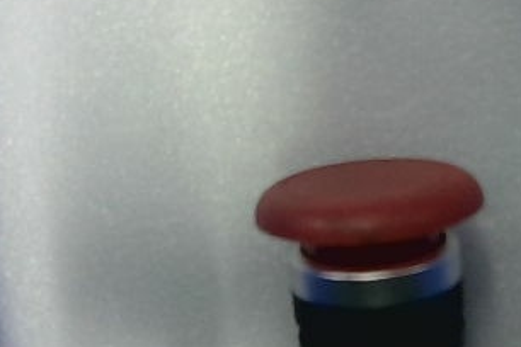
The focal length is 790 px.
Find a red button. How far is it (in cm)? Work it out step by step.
Position in the image: (372, 203)
Edges: (259, 227), (481, 190)
Size in the image = sqrt((481 - 259)**2 + (227 - 190)**2) = 225 px
Physical size ~ 3.7 cm
Distance from the camera = focal length * physical size / size in the image = 790 * 3.7 / 225 = 13.0 cm
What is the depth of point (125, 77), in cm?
15.5
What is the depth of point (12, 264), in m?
0.16
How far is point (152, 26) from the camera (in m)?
0.15
